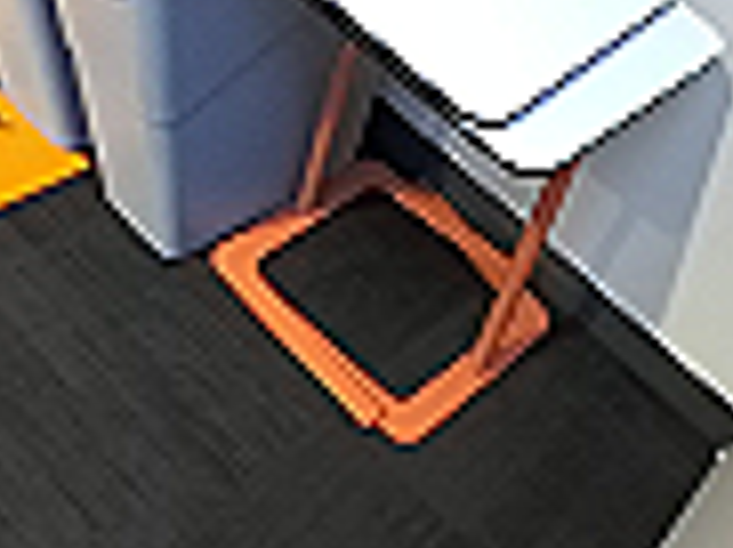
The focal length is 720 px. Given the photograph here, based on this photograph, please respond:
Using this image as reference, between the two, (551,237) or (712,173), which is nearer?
(712,173)

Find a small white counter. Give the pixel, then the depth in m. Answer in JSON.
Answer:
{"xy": [503, 20], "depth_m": 0.720}

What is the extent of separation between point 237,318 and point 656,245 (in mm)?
702

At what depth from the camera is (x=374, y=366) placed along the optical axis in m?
1.21

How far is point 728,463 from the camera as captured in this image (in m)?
1.16

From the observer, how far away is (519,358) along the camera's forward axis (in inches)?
50.85

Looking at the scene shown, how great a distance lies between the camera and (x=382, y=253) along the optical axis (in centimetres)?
135.9

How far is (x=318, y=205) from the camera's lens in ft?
4.52

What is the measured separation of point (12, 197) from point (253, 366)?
0.46 metres

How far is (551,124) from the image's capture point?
2.360 ft

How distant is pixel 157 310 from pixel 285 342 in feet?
0.66

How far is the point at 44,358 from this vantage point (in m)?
1.11

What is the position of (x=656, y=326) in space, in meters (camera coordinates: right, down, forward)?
(0.520, 0.092, 1.233)

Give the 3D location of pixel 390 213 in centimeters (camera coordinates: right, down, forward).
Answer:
(5.1, -11.6, 142.1)

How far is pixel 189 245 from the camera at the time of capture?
4.047 ft

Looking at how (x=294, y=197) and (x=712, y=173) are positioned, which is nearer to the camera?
(x=712, y=173)

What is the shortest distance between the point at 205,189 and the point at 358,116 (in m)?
0.31
